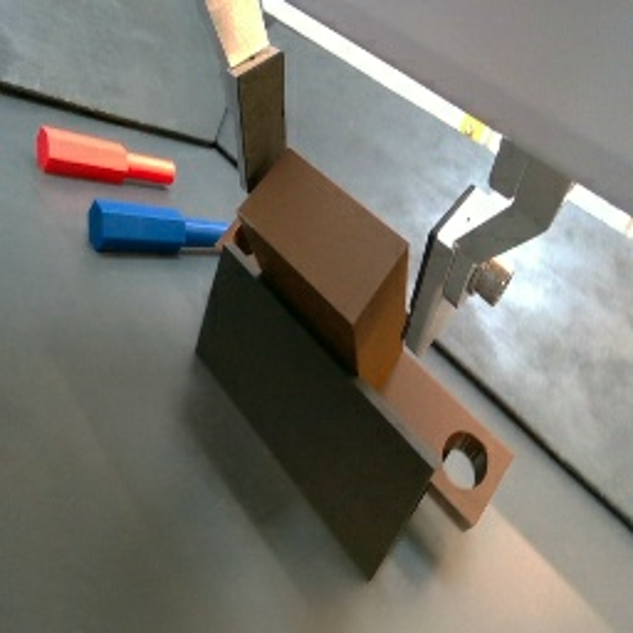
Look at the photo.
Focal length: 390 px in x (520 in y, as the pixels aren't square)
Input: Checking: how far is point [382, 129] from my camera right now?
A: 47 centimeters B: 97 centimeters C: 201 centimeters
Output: A
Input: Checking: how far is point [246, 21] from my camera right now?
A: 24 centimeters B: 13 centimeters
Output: B
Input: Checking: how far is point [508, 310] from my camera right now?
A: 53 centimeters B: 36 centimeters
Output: B
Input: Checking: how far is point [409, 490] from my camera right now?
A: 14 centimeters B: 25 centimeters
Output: A
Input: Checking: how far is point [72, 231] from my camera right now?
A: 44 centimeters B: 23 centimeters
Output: B
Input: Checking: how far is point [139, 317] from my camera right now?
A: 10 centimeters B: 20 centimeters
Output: B
